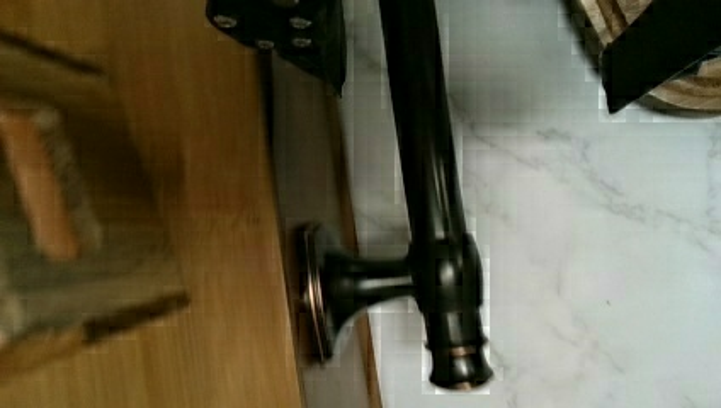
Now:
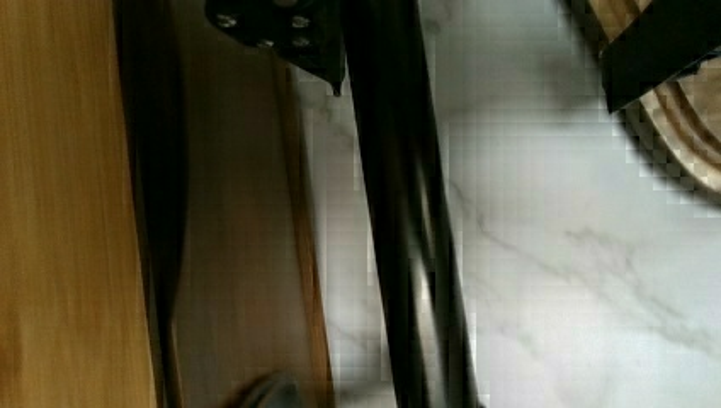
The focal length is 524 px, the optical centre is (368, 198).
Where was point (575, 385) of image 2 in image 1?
[542, 248]
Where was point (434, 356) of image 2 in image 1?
[436, 194]
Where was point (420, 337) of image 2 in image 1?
[427, 182]
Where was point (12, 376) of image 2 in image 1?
[176, 184]
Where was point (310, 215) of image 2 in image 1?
[338, 124]
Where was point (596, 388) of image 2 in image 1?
[557, 250]
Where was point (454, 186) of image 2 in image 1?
[453, 99]
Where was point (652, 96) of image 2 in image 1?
[601, 23]
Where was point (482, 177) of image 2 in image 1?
[472, 92]
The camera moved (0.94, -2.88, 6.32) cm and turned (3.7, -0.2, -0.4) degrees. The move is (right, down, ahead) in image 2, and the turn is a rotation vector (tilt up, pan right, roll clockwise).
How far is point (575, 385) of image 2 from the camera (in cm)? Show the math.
Match in image 1: (542, 248)
Lens distortion: small
Corrected for the turn = (542, 248) rotated by (-3.7, 0.2, 0.4) degrees = (545, 284)
Shift in y = 284 - 385 = -101 px
Pixels from centre = 284 - 198 = 86 px
Depth = (focal length × move down - pixels from centre × move ahead) / shift = (524 × (-2.88) - 86 × 6.32) / (-101) = (-1509.12 - 543.52) / (-101) = -2052.64 / (-101) = 20.3 cm
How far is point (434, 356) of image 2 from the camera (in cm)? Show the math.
Match in image 1: (436, 194)
Lens distortion: small
Corrected for the turn = (436, 194) rotated by (-3.7, 0.2, 0.4) degrees = (438, 228)
Shift in y = 228 - 356 = -128 px
Pixels from centre = 228 - 198 = 30 px
Depth = (focal length × move down - pixels from centre × move ahead) / shift = (524 × (-2.88) - 30 × 6.32) / (-128) = (-1509.12 - 189.6) / (-128) = -1698.72 / (-128) = 13.3 cm
